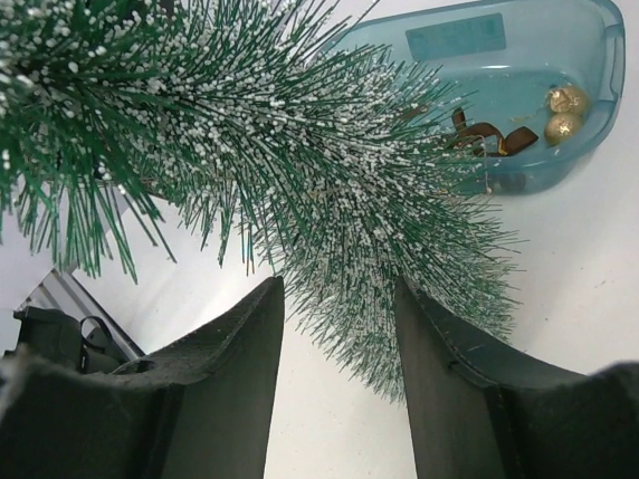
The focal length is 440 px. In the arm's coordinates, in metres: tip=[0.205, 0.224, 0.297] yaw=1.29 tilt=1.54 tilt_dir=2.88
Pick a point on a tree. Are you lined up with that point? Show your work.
Tree: at (216, 105)
Where the gripper would land if lowered straight down: (484, 450)
Gap right in the image ≈ -0.005 m
Gap up in the image ≈ 0.020 m
Image right, in the arm's axes = (cos(yaw), sin(yaw)) = (cos(1.29), sin(1.29)) = (0.277, 0.961)
Image up, in the arm's axes = (-sin(yaw), cos(yaw)) = (-0.961, 0.277)
Move = gap right × image right + gap up × image up = -0.005 × (0.277, 0.961) + 0.020 × (-0.961, 0.277) = (-0.021, 0.001) m
Goal = tip + move = (0.205, 0.224) + (-0.021, 0.001) = (0.184, 0.225) m
Distance to move = √((-0.021)² + 0.001²) = 0.021 m
Lined up (within 0.02 m)? 0.021 ≥ 0.02, so no
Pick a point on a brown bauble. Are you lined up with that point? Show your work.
Brown bauble: at (563, 125)
Where the gripper would land if lowered straight down: (484, 450)
Gap right in the image ≈ 0.143 m
Gap up in the image ≈ 0.285 m
Image right, in the arm's axes = (cos(yaw), sin(yaw)) = (cos(1.29), sin(1.29)) = (0.277, 0.961)
Image up, in the arm's axes = (-sin(yaw), cos(yaw)) = (-0.961, 0.277)
Move = gap right × image right + gap up × image up = 0.143 × (0.277, 0.961) + 0.285 × (-0.961, 0.277) = (-0.234, 0.216) m
Goal = tip + move = (0.205, 0.224) + (-0.234, 0.216) = (-0.029, 0.440) m
Distance to move = √((-0.234)² + 0.216²) = 0.318 m
Lined up (within 0.02 m)? 0.318 ≥ 0.02, so no
